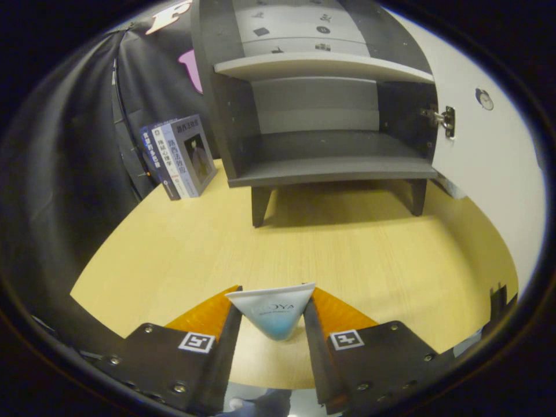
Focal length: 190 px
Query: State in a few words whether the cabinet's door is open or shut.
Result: It is open.
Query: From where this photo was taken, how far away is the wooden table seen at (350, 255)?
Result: 27.5 cm
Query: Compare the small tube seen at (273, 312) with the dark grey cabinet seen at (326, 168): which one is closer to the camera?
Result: the small tube
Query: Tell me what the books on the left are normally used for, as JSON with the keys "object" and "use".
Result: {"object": "books", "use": "reading"}
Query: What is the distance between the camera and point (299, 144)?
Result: 37.1 cm
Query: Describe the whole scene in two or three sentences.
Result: A gripper with orange fingers holds a white and light blue item above a pale wooden surface. Behind it stands a small dark grey cabinet on legs, with its white door swung open and a shelf inside. A few books stand upright to the left, in front of dark fabric.
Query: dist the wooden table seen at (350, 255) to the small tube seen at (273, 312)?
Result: 20.2 cm
